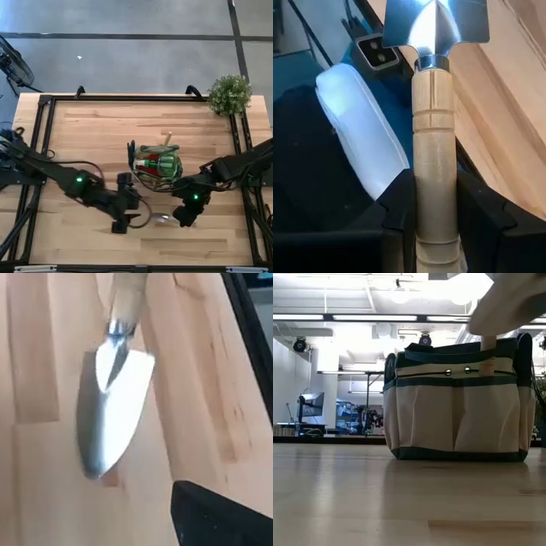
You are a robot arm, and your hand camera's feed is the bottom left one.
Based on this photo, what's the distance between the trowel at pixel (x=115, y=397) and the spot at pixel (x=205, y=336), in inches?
Approximately 8.9 inches.

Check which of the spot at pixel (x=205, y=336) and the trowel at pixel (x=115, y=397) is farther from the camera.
The spot at pixel (x=205, y=336) is further away.

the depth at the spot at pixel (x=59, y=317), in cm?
That's 39.2 centimetres.

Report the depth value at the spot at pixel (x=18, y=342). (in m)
It's 0.370 metres away.

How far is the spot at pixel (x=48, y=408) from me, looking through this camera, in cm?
It's roughly 34.3 centimetres from the lens.

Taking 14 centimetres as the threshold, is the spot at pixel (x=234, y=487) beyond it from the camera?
yes

